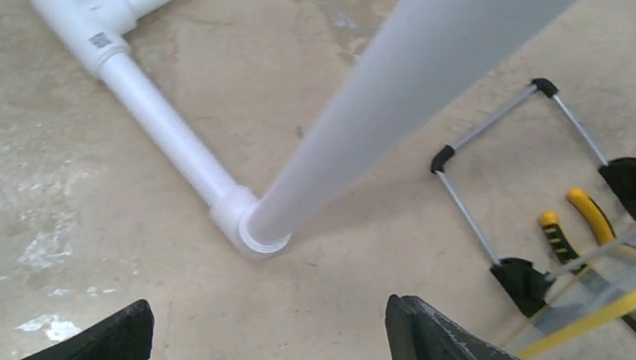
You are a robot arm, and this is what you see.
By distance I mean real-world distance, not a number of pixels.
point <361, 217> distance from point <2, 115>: 26 centimeters.
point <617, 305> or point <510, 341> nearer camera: Point <617, 305>.
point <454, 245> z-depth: 39 centimeters.
